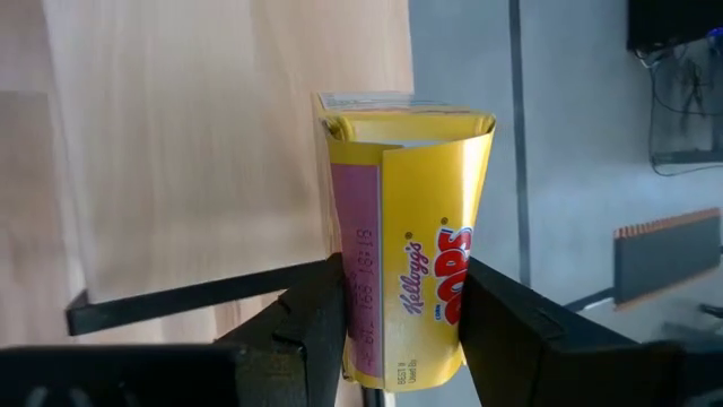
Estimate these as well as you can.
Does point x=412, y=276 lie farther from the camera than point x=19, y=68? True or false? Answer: false
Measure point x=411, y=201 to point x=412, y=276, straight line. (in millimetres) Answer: 18 millimeters
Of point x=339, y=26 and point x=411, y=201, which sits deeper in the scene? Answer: point x=339, y=26
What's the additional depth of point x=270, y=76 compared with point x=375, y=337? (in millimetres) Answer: 118 millimeters
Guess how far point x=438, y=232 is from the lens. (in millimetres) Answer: 82 millimeters
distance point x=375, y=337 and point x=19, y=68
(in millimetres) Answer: 338 millimeters
